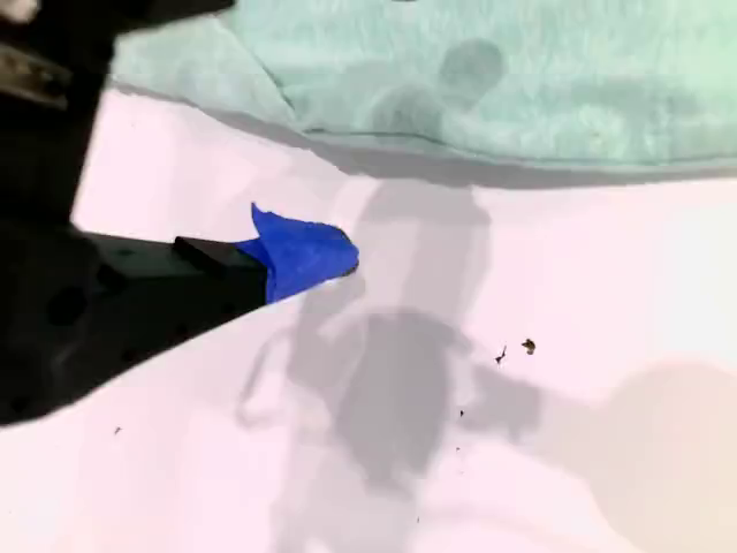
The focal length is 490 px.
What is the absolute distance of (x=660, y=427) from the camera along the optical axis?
0.353 ft

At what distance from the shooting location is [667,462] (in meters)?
0.106

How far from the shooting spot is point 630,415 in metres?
0.111

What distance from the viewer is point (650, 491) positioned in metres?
0.107

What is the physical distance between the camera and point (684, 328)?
109mm

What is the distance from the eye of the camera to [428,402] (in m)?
0.135

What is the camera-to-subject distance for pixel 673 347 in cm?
10.9

